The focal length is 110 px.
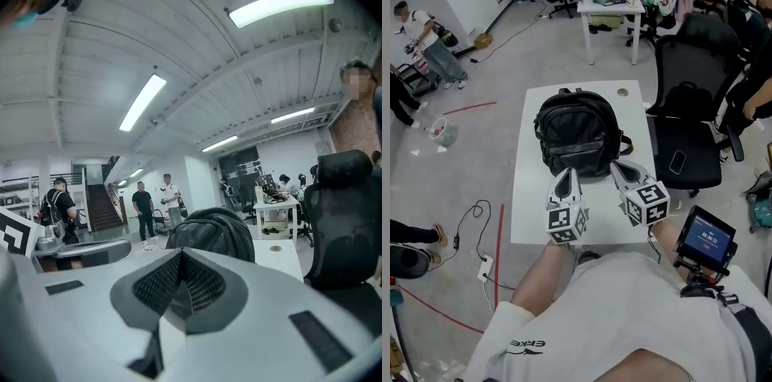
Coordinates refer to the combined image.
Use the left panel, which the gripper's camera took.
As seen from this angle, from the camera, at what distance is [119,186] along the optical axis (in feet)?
16.199

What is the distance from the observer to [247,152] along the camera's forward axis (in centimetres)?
420.8

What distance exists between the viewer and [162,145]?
3.459 metres

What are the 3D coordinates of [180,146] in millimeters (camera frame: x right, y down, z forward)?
(-343, -1460, 3548)

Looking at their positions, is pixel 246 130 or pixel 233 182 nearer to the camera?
pixel 246 130

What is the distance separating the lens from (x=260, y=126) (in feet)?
10.132

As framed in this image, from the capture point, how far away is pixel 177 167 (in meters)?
3.672

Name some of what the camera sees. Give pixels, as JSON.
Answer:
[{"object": "backpack", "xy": [215, 230]}]

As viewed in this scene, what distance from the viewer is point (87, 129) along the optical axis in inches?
67.03

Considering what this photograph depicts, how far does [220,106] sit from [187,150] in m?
1.773

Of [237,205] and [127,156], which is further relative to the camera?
[237,205]

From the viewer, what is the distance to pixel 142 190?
112.00 inches

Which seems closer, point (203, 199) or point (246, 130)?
point (246, 130)

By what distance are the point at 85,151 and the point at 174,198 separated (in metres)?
2.631

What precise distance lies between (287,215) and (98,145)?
4.845 meters

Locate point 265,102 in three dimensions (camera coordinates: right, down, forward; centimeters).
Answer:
(179.3, -208.1, 201.7)

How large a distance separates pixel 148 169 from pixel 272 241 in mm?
4919

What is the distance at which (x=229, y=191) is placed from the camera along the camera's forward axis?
461.4 cm
